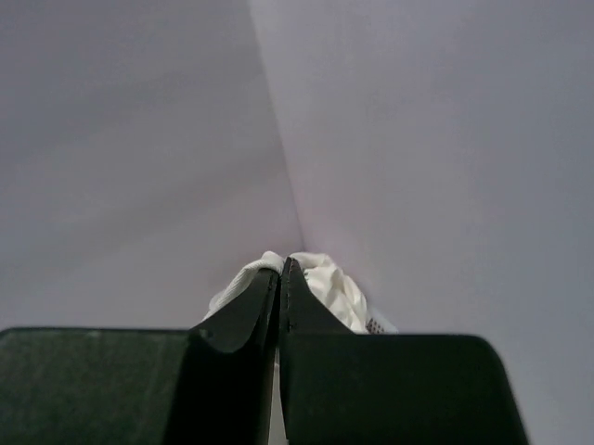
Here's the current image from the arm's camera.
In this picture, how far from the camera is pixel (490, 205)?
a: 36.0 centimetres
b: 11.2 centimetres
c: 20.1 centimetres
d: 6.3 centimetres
a
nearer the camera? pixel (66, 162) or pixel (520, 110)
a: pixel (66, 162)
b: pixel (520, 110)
b
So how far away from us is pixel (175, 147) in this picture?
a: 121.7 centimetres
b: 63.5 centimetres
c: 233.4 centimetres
b
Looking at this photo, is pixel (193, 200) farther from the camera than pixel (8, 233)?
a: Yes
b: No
a
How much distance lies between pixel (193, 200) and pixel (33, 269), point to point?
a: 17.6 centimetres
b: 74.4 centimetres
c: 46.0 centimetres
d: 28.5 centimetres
d
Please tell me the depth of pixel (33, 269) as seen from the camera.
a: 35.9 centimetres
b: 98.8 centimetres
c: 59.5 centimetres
c
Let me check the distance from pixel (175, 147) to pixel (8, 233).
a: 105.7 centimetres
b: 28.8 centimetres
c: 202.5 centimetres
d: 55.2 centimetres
b
